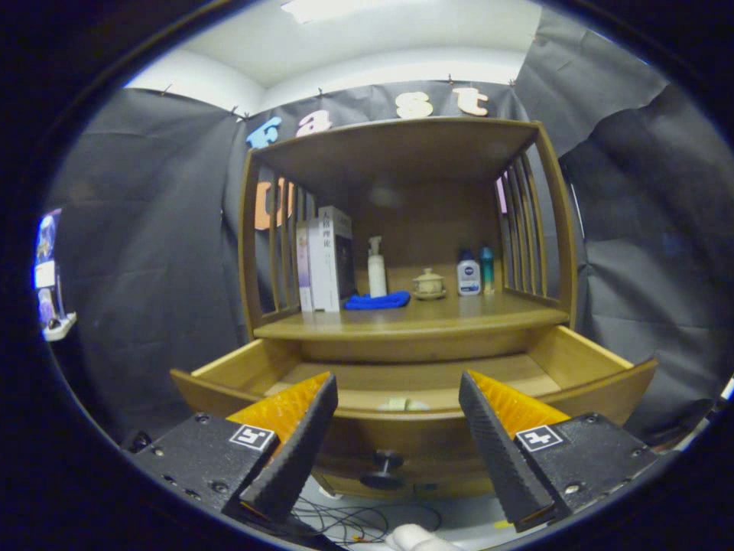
farther of the small lidded pot at pixel (430,284) and the tabletop at pixel (443,314) ... The small lidded pot
the cabinet at pixel (404,229) camera distance ... 26.0 inches
less depth (the surface at (416,252) vs the drawer at pixel (411,383)) ... The drawer at pixel (411,383)
the tabletop at pixel (443,314) to the drawer at pixel (411,383) straight line ... 6.3 inches
real distance the small lidded pot at pixel (430,284) to the white pump bottle at pixel (376,266) ... 5.8 inches
